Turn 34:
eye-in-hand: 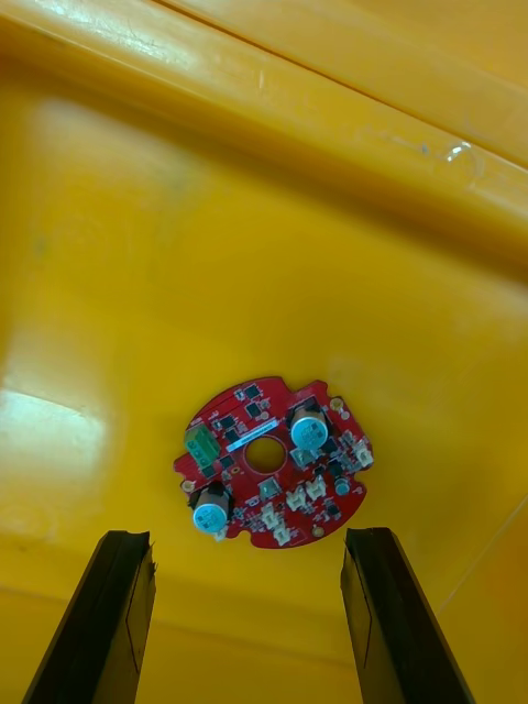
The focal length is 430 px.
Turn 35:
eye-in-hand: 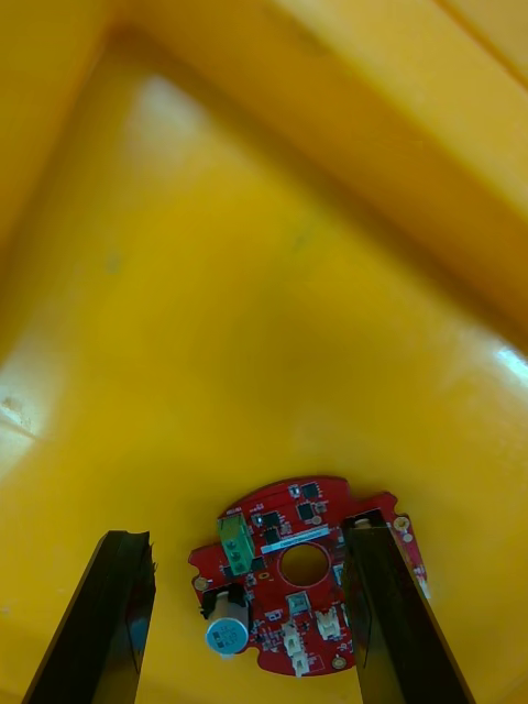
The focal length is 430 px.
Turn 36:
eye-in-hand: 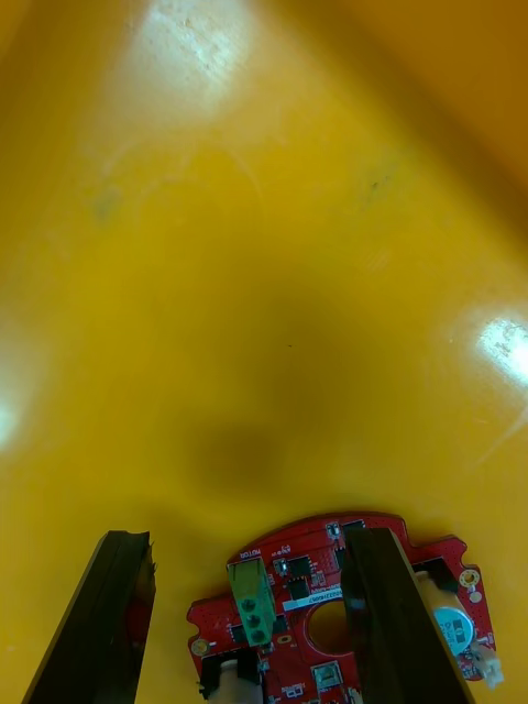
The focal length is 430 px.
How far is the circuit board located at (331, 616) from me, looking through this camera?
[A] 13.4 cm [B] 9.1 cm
A
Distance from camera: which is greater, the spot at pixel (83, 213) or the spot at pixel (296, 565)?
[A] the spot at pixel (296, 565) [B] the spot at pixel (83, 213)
A
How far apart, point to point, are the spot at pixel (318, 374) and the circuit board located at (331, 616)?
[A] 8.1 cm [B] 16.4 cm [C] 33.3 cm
A
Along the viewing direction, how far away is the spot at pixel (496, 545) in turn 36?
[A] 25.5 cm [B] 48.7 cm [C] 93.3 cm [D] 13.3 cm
D
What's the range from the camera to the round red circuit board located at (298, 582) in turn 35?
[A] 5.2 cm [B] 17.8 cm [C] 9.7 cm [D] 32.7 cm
B
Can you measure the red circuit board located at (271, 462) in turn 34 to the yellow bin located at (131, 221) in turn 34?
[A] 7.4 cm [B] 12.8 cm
B
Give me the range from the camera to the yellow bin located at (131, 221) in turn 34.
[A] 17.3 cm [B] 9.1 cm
A
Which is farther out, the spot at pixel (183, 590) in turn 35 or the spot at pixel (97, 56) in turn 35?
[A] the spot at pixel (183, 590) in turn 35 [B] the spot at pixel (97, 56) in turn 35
A
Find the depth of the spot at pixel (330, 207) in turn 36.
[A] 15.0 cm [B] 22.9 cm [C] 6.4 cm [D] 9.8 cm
D
